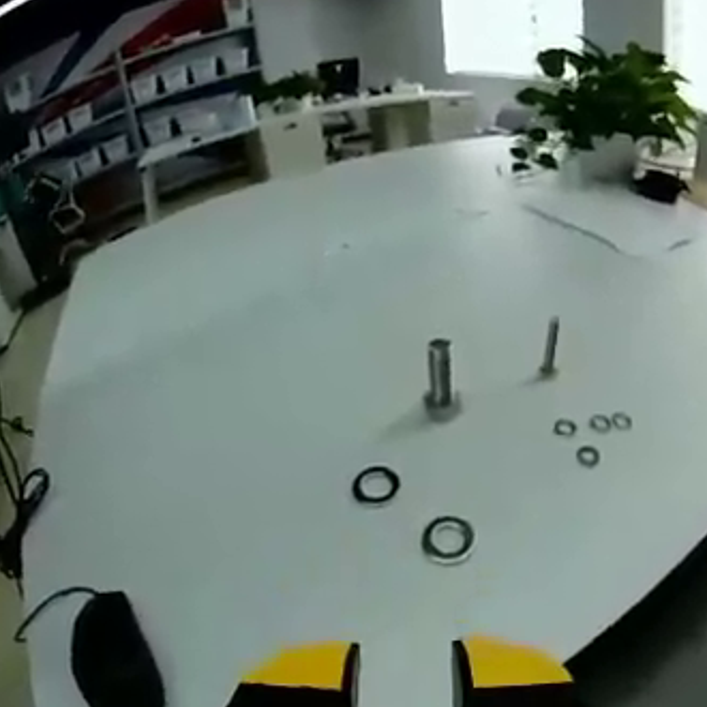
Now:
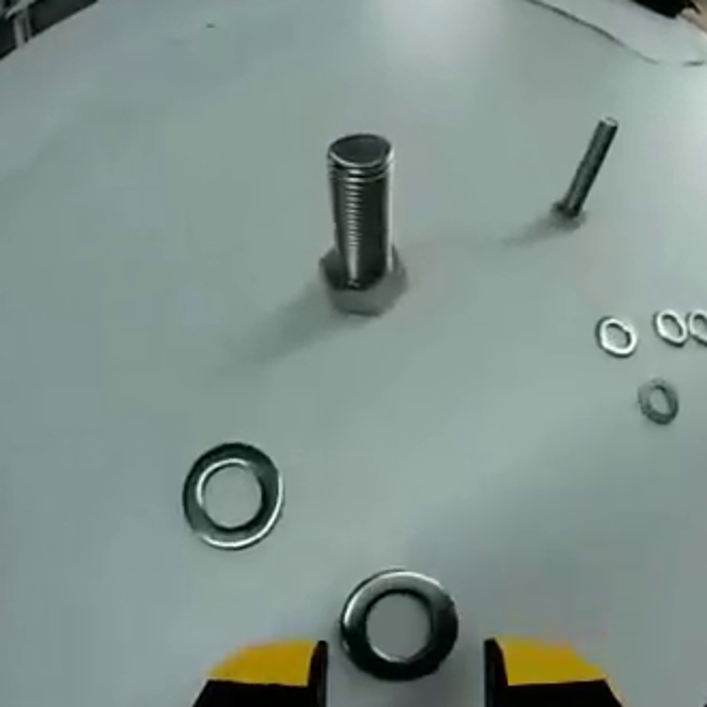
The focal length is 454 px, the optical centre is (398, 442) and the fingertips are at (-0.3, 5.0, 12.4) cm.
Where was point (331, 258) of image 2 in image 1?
[427, 394]
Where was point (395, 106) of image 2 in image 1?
[461, 304]
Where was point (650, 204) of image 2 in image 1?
[603, 359]
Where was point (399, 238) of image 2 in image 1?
[458, 387]
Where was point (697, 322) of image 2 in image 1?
[618, 417]
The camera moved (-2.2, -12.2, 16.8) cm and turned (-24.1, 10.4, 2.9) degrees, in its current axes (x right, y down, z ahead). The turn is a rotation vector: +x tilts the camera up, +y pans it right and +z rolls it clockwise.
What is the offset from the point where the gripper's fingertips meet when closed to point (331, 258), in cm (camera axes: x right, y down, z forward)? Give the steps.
Match in image 1: (427, 394)
Lens distortion: too large to triangulate
Estimated depth ≈ 15.8 cm
Right of the camera ≈ -2.5 cm
Down from the camera ≈ -6.8 cm
Offset = (right, down, depth) - fingertips = (-2.5, -6.8, 15.8) - (-0.3, 5.0, 12.4) = (-2.2, -11.8, 3.4) cm
Would the fingertips close on that exact spot? no
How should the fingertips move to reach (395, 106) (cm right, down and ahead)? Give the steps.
Match in image 1: (461, 304)
Lens distortion: too large to triangulate
Estimated depth ≈ 21.3 cm
Right of the camera ≈ -0.2 cm
Down from the camera ≈ -19.7 cm
Offset = (right, down, depth) - fingertips = (-0.2, -19.7, 21.3) - (-0.3, 5.0, 12.4) = (0.1, -24.7, 8.9) cm
Would the fingertips close on that exact spot? no
